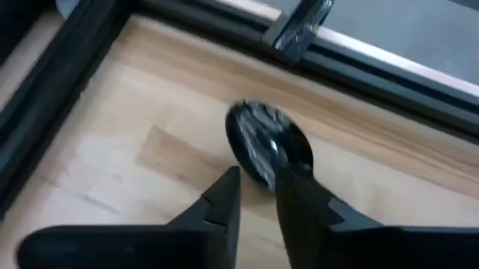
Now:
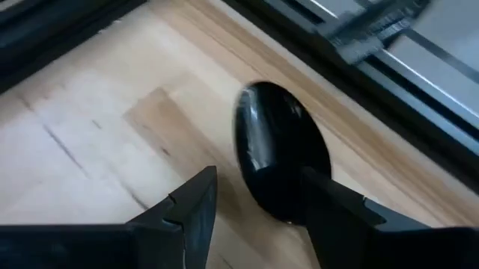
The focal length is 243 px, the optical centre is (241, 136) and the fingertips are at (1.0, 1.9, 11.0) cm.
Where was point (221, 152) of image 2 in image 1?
[224, 160]
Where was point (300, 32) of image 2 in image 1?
[251, 43]
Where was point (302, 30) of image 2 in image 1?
[253, 41]
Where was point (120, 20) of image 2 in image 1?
[92, 79]
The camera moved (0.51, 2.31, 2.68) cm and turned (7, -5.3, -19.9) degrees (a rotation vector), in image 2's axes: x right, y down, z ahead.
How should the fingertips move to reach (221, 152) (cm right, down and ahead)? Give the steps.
Match in image 1: (224, 160)
Lens distortion: small
With the camera's turn undone = (224, 160) rotated by (-7, 5.3, 19.9) degrees = (234, 186)
Parallax in y = 186 − 152 = 34 px
Pixels from centre = 186 − 136 = 50 px
Depth = (focal length × move down − pixels from centre × move ahead) ÷ parallax = (243 × 2.31 − 50 × 2.68) ÷ 34 = (561.33 − 134) ÷ 34 = 427.33 ÷ 34 = 12.6 cm
Right of the camera = (x − centre x) × depth ÷ focal length = (221 − 241) × 12.6 ÷ 243 = -1.0 cm
Down from the camera = (y − centre y) × depth ÷ focal length = (152 − 136) × 12.6 ÷ 243 = 0.8 cm
From the fingertips = (right, down, depth) − fingertips = (-1.0, 0.8, 12.6) − (1.0, 1.9, 11.0) = (-2.0, -1.1, 1.6) cm
Between the fingers? no
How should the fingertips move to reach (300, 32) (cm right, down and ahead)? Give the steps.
Match in image 1: (251, 43)
Lens distortion: small
With the camera's turn undone = (251, 43) rotated by (-7, 5.3, 19.9) degrees = (298, 87)
Parallax in y = 87 − 32 = 55 px
Pixels from centre = 87 − 136 = -49 px
Depth = (focal length × move down − pixels from centre × move ahead) ÷ parallax = (243 × 2.31 − (-49) × 2.68) ÷ 55 = (561.33 − (-131.32)) ÷ 55 = 692.65 ÷ 55 = 12.6 cm
Right of the camera = (x − centre x) × depth ÷ focal length = (300 − 241) × 12.6 ÷ 243 = 3.1 cm
Down from the camera = (y − centre y) × depth ÷ focal length = (32 − 136) × 12.6 ÷ 243 = -5.4 cm
From the fingertips = (right, down, depth) − fingertips = (3.1, -5.4, 12.6) − (1.0, 1.9, 11.0) = (2.1, -7.3, 1.6) cm
Between the fingers? no
